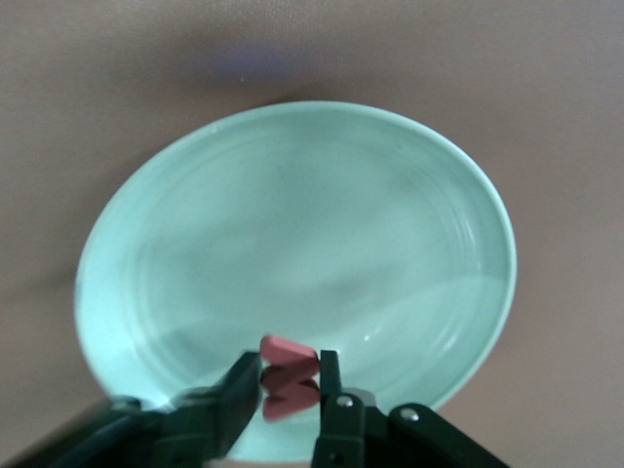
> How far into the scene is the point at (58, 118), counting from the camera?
14.4 cm
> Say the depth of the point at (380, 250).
18.4 cm
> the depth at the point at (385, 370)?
21.7 cm
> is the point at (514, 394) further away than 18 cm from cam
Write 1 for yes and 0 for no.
1
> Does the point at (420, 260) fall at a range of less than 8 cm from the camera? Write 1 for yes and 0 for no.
0
